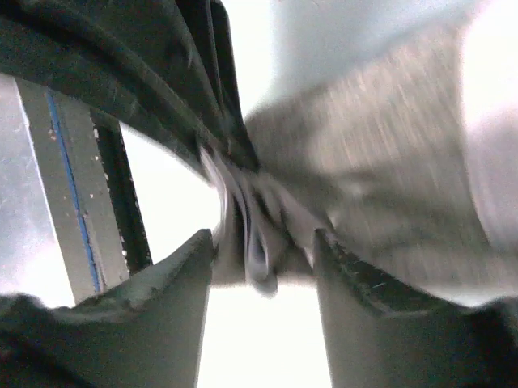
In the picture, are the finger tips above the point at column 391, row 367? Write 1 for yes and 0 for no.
1
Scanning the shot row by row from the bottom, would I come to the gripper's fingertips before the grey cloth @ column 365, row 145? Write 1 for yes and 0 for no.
1
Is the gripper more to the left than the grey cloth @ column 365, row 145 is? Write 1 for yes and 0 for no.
1
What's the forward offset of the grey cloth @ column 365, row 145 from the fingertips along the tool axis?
3.0cm
